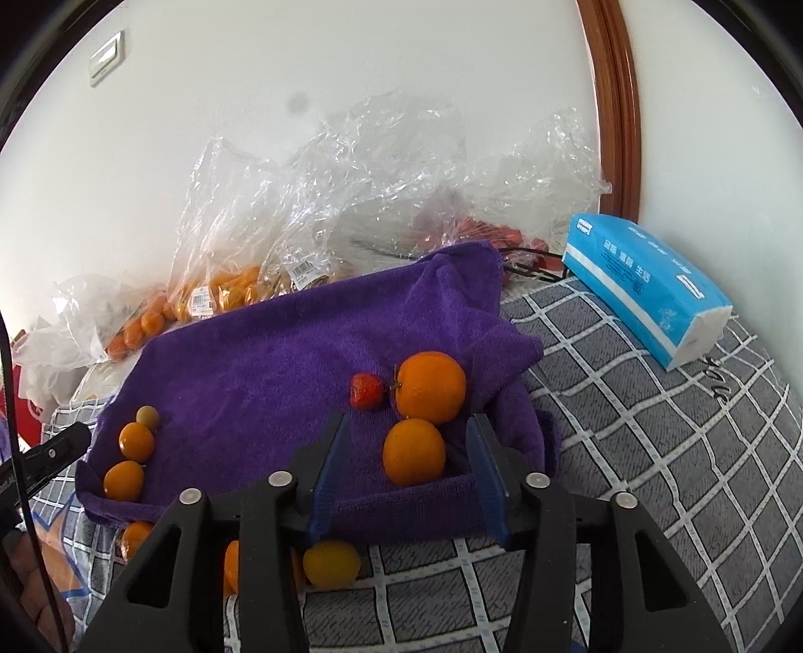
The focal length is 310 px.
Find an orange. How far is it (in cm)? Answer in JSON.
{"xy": [414, 458], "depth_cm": 13.7}
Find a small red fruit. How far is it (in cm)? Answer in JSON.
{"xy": [365, 391], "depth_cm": 18.5}
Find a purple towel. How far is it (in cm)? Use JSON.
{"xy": [261, 372], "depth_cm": 23.8}
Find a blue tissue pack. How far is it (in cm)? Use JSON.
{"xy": [648, 297], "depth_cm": 17.3}
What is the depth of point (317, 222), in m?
0.29
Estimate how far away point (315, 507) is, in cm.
6.6
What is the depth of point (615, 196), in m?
0.39
